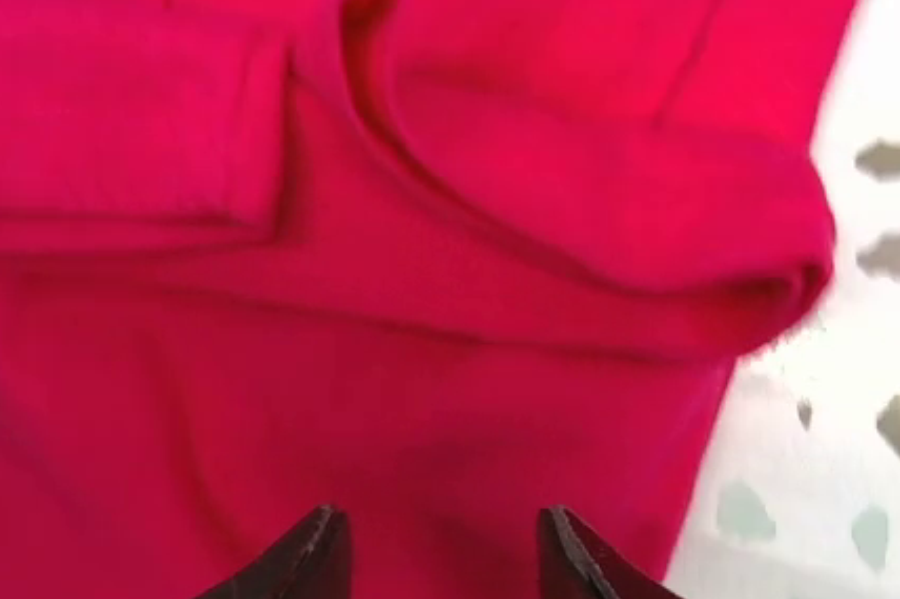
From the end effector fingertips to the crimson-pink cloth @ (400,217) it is 6 cm.
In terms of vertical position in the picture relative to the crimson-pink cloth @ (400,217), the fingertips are further down.
